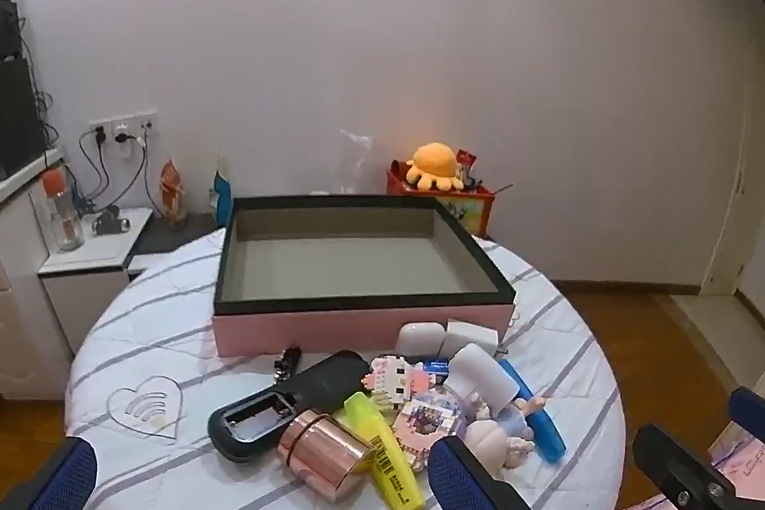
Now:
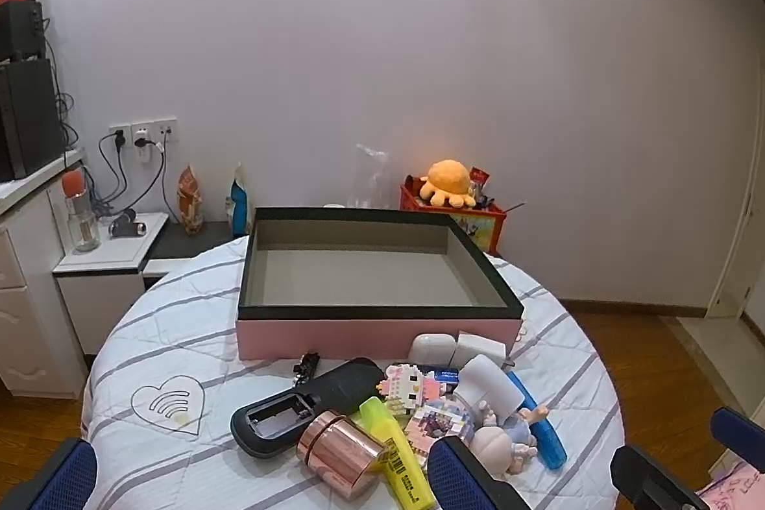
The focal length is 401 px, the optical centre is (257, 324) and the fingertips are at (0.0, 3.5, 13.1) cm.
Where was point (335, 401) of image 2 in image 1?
[317, 399]
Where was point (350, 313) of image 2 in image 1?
[331, 305]
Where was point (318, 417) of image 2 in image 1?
[298, 417]
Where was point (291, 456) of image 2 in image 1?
[272, 459]
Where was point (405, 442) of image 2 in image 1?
[393, 439]
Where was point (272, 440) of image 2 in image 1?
[251, 443]
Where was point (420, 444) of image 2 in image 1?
[408, 441]
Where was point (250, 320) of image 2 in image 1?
[228, 315]
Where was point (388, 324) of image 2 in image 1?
[373, 314]
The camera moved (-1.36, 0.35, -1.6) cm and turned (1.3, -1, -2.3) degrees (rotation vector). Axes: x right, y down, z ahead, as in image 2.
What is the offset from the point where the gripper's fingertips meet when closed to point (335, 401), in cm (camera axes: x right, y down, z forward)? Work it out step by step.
Same point in image 1: (317, 399)
Lens distortion: small
Corrected for the turn = (317, 399) rotated by (-1.3, 1, 2.3) degrees = (321, 411)
Disparity in x = 321 - 335 = -14 px
Pixels from centre = 321 - 257 = 64 px
Depth = (focal length · move right - pixels from centre · move ahead) / disparity = (401 · (-1.36) - 64 · (-1.6)) / (-14) = (-545.36 - (-102.4)) / (-14) = -442.96 / (-14) = 31.6 cm
Right of the camera ≈ 6.3 cm
Down from the camera ≈ 6.3 cm
From the fingertips = (right, down, depth) - fingertips = (6.3, 6.3, 31.6) - (0.0, 3.5, 13.1) = (6.3, 2.8, 18.5) cm
Between the fingers? no
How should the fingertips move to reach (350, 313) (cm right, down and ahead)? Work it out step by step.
Same point in image 1: (331, 305)
Lens distortion: too large to triangulate
Depth by eye ≈ 34.4 cm
Right of the camera = (x - centre x) · depth / focal length = (350 - 257) · 34.4 / 401 = 8.0 cm
Down from the camera = (y - centre y) · depth / focal length = (313 - 324) · 34.4 / 401 = -0.9 cm
From the fingertips = (right, down, depth) - fingertips = (8.0, -0.9, 34.4) - (0.0, 3.5, 13.1) = (8.0, -4.4, 21.3) cm
Between the fingers? no
